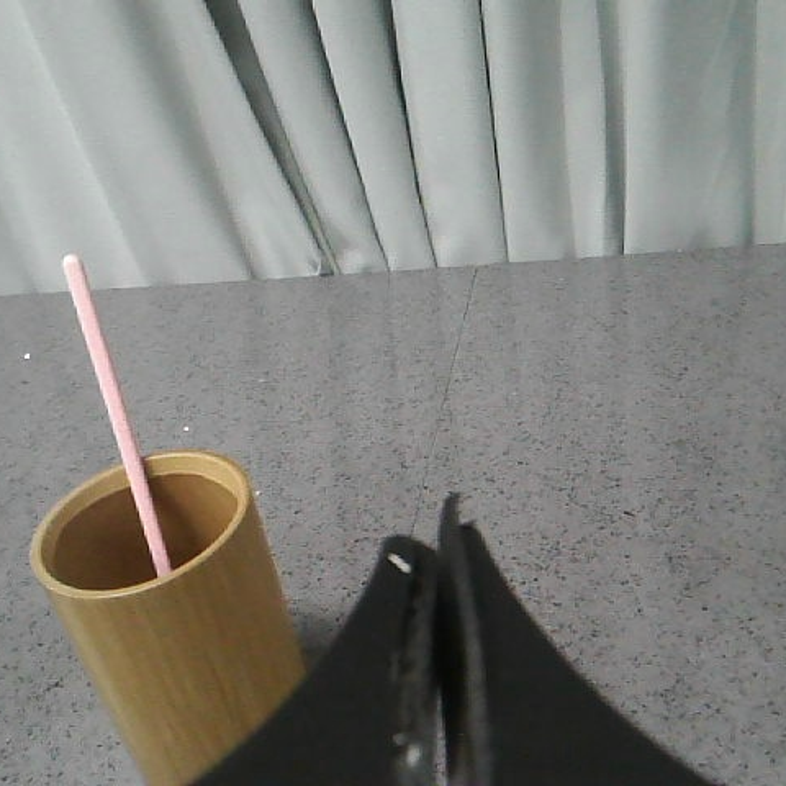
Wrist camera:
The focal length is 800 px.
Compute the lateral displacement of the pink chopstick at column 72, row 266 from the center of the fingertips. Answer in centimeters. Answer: left: 12.6 cm
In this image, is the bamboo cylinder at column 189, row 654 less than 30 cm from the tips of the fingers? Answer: yes
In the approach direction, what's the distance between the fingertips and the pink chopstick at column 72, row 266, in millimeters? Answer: 181 mm
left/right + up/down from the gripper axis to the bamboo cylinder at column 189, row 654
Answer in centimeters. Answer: left: 8.6 cm / down: 12.3 cm
